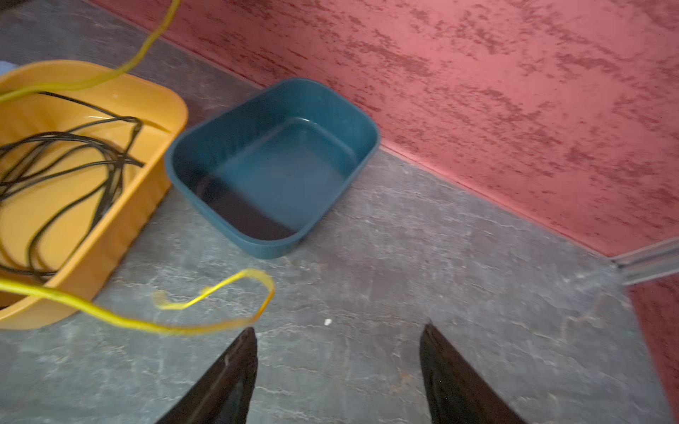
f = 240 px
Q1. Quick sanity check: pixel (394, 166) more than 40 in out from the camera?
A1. No.

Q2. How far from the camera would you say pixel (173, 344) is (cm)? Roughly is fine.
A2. 21 cm.

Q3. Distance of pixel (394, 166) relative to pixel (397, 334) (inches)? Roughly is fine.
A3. 10 in.

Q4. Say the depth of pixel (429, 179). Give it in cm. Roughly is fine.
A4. 41 cm.

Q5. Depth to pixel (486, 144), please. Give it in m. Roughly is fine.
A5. 0.38 m.

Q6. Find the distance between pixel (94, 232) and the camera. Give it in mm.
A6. 181 mm.

